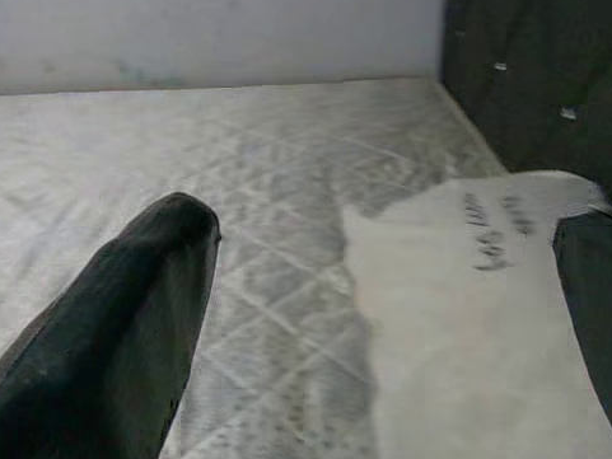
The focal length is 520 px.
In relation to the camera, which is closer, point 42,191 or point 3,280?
point 3,280

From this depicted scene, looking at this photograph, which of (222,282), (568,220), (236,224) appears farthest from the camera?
(236,224)

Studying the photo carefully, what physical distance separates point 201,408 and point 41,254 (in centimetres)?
41.1

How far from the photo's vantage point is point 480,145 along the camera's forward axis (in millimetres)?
1042

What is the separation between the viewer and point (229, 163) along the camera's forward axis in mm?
1044

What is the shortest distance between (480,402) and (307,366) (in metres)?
0.261

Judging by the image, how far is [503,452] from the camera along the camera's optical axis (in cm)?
36.4

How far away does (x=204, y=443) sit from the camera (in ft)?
1.797

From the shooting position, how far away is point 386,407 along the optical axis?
46.8cm

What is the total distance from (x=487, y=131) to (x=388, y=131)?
21.4 cm

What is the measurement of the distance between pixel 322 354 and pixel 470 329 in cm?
23.1

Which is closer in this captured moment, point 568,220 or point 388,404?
point 568,220

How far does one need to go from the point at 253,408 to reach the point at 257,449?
48 mm

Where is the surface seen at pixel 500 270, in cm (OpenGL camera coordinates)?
(18.4, -3.8, -48.3)

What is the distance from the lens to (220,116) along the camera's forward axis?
1.245 m

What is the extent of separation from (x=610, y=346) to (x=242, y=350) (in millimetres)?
590

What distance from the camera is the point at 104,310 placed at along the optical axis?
6.7cm

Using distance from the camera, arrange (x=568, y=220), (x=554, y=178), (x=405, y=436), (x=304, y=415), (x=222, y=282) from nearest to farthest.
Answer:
(x=568, y=220) < (x=405, y=436) < (x=304, y=415) < (x=554, y=178) < (x=222, y=282)

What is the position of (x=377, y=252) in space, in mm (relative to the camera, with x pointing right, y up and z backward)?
(87, -27, -629)

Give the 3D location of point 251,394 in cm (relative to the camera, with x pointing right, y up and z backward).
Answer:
(-6.0, -18.2, -59.2)

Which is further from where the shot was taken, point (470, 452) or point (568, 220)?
point (470, 452)

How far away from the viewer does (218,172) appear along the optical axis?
1.015 metres

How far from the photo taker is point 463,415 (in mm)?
398
